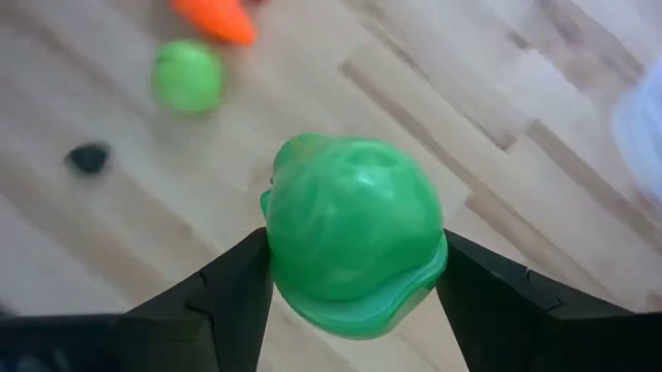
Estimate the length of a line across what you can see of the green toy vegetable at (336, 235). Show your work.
Actual span ≈ 4.7 cm
Endpoints: (270, 246), (442, 219)
Span in pixels = √((442 - 270)² + (246 - 219)²) = 174 px
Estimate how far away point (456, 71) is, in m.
0.287
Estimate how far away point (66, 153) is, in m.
0.270
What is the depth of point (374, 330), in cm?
8.6
